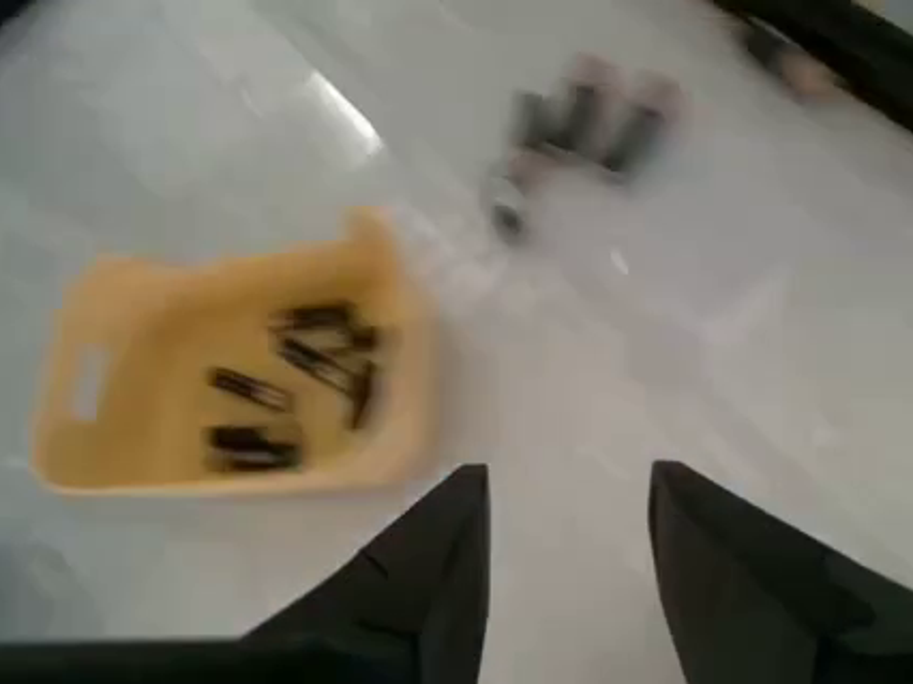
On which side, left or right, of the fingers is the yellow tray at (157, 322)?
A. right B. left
B
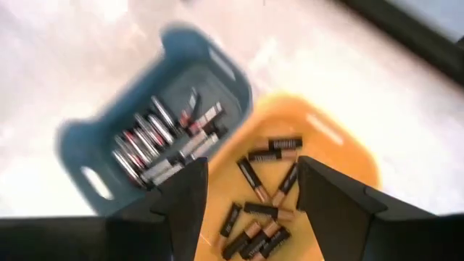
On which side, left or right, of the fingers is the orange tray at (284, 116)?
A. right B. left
A
